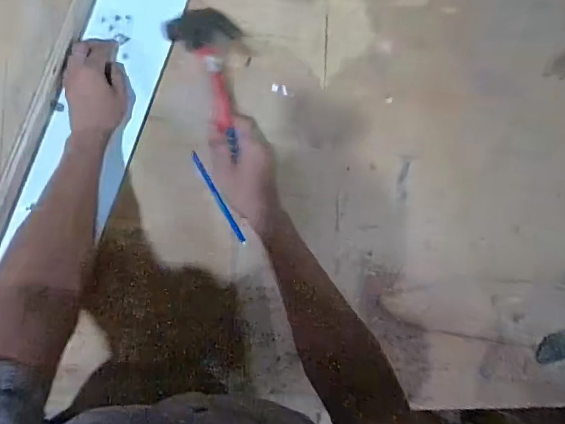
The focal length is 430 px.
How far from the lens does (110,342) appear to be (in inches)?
24.02

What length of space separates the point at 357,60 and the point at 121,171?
0.42 metres

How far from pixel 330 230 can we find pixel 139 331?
1.117ft

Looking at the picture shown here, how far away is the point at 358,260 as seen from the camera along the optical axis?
733mm

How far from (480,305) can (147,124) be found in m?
0.64

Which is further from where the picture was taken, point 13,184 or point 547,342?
point 547,342

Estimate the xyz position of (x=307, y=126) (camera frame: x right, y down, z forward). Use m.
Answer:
(0.037, -0.142, 0.720)

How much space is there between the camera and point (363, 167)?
0.76 meters

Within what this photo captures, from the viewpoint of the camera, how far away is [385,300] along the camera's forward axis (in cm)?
74.3

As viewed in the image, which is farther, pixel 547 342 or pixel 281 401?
pixel 547 342

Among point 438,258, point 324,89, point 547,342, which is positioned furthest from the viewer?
point 547,342

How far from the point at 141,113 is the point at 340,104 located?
12.75 inches

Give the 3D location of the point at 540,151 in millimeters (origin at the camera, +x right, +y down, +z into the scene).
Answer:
(525, -127, 982)

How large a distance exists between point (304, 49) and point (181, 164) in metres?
0.28

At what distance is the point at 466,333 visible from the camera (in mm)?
802

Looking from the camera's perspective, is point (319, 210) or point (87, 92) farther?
point (319, 210)

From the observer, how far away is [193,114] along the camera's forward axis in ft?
2.12

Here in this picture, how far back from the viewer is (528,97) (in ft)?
3.17

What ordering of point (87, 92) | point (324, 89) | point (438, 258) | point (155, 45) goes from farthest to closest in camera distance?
point (438, 258), point (324, 89), point (155, 45), point (87, 92)

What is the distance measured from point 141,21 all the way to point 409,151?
0.48m

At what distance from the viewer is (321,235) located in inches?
28.42

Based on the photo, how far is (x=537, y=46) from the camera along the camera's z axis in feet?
3.30

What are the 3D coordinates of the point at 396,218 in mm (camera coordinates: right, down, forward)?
(191, 10, 782)
